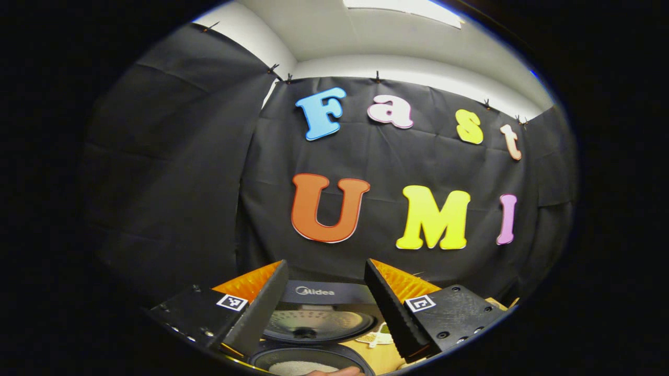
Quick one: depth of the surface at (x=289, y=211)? 67.8 cm
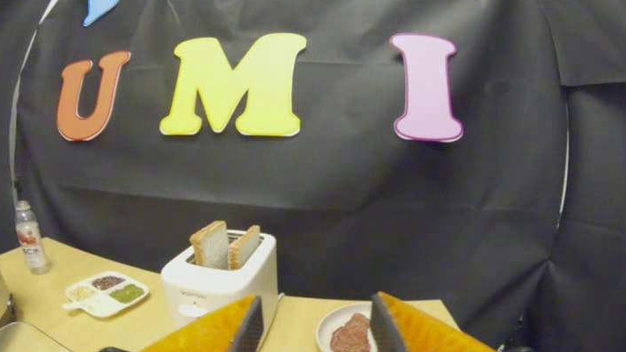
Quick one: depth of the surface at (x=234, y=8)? 62.1 cm
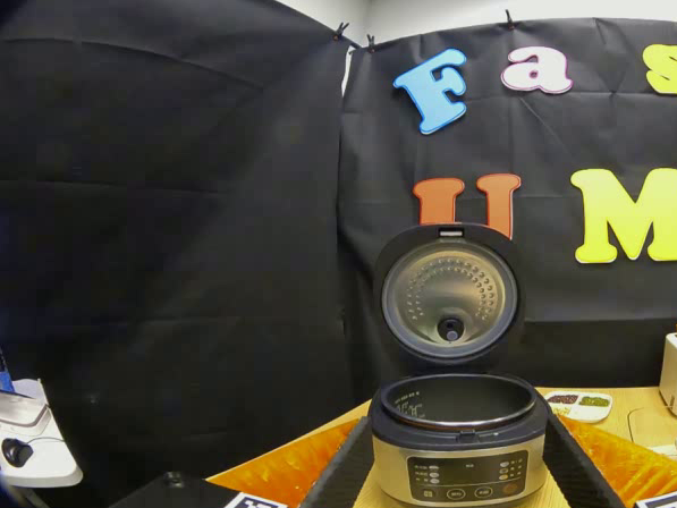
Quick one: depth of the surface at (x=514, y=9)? 96.3 cm
